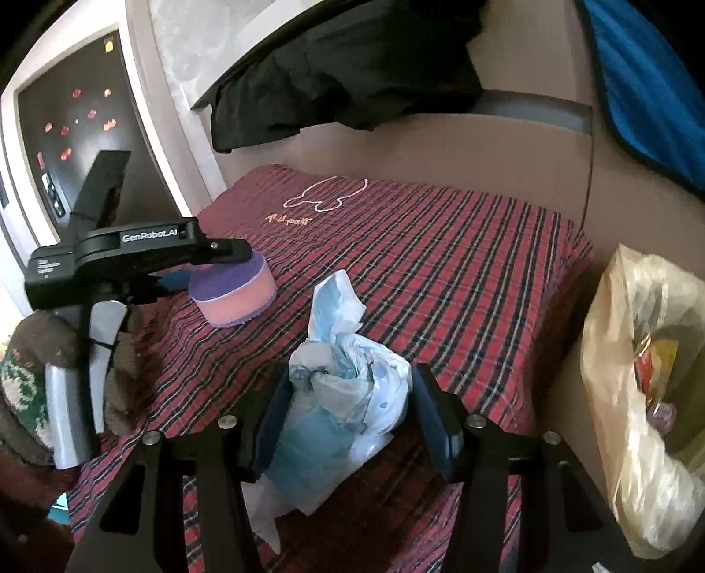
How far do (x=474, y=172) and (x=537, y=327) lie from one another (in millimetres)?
202

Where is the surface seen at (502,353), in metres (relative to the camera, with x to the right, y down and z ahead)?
(0.083, 0.030, 0.129)

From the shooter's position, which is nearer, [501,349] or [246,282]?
[501,349]

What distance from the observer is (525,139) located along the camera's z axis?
7.50 inches

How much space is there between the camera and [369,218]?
10.84 inches

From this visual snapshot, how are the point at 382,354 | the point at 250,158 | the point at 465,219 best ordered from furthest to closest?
the point at 250,158 > the point at 465,219 > the point at 382,354

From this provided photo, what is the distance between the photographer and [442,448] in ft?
0.229

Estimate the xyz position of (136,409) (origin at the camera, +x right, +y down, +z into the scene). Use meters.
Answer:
(-0.169, 0.088, 0.150)

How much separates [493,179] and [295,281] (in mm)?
235

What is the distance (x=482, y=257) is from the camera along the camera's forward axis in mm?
191

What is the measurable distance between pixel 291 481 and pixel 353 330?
0.078m

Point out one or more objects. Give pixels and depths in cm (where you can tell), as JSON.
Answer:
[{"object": "trash bag", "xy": [648, 396]}, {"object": "red plaid cloth-covered cushion", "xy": [441, 264], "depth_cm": 19.5}, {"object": "crumpled blue-and-white plastic bag", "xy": [344, 396], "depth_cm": 10.2}]

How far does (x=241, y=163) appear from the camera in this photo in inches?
24.44

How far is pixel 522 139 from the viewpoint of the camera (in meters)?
0.193

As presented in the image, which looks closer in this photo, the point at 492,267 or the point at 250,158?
the point at 492,267

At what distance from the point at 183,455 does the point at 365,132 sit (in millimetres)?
389

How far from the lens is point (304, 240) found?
0.894 feet

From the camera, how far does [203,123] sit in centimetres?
62.0
